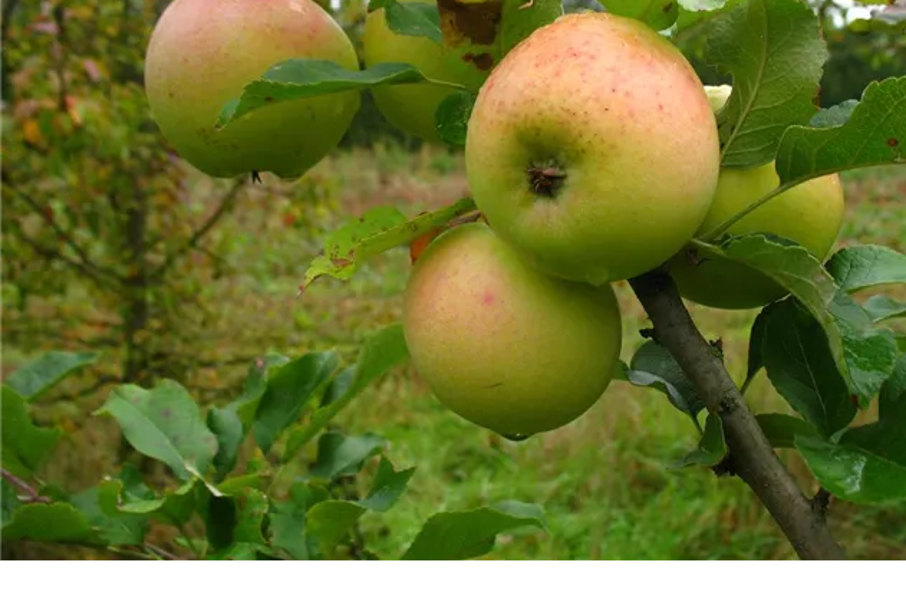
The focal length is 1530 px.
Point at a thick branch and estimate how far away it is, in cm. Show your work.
Pixel: (734, 421)
Opposite edges: (642, 275), (826, 562)
Size in pixels = √((826 - 642)² + (562 - 275)²) = 341 px
Real size ≈ 9.4 cm
Depth = focal length × real size / size in pixels = 1530 × 9.4 / 341 = 42.2 cm
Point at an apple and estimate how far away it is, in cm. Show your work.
Pixel: (595, 150)
Opposite edges: (580, 15), (606, 282)
Size in pixels = √((606 - 580)² + (282 - 15)²) = 268 px
Real size ≈ 7.2 cm
Depth = focal length × real size / size in pixels = 1530 × 7.2 / 268 = 41.1 cm
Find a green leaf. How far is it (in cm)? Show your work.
Pixel: (313, 85)
Opposite edges: (227, 102), (445, 82)
Size in pixels = √((445 - 227)² + (102 - 82)²) = 219 px
Real size ≈ 6.5 cm
Depth = focal length × real size / size in pixels = 1530 × 6.5 / 219 = 45.4 cm
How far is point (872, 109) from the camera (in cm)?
41.5
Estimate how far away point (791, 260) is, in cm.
40.6
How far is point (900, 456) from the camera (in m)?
0.405
